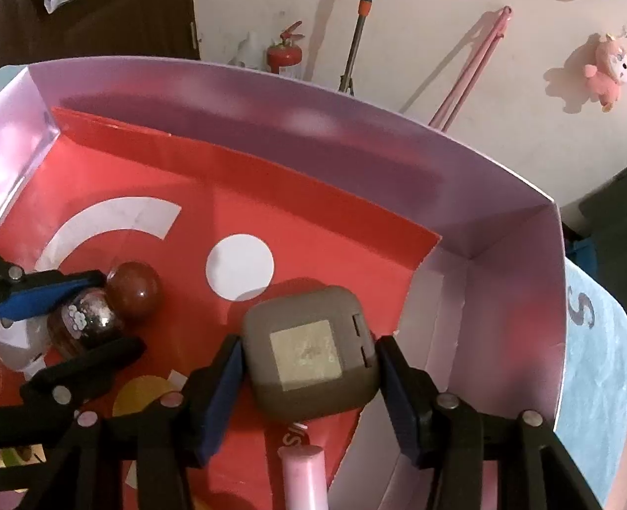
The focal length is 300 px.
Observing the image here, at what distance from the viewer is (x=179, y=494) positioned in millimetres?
42

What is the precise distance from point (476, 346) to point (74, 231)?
209mm

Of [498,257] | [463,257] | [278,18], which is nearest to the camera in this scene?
[498,257]

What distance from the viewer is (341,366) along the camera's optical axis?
0.323 ft

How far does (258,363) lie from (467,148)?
0.344 feet

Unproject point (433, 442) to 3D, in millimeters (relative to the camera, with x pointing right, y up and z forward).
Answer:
(32, -49, 64)

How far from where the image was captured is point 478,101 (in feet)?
2.716

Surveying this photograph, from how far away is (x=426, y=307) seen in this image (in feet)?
0.451

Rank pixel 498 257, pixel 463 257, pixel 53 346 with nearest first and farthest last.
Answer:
1. pixel 53 346
2. pixel 498 257
3. pixel 463 257

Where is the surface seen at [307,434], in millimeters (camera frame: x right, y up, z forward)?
(-2, -72, 107)

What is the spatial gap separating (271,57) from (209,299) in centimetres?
102.2

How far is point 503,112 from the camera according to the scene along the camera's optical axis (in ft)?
2.652

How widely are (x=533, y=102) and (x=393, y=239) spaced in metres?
1.034

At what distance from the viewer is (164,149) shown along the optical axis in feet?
0.430

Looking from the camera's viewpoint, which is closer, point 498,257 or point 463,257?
point 498,257

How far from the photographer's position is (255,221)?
13.7 cm

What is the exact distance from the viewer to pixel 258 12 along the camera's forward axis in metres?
0.812

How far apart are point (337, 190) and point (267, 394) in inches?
3.23

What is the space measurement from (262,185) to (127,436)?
4.38 inches

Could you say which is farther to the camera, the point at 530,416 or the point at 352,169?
the point at 352,169

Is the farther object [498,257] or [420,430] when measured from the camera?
[498,257]

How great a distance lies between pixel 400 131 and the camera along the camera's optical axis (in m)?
0.098

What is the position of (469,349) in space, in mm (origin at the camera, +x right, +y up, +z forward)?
(70, -42, 119)
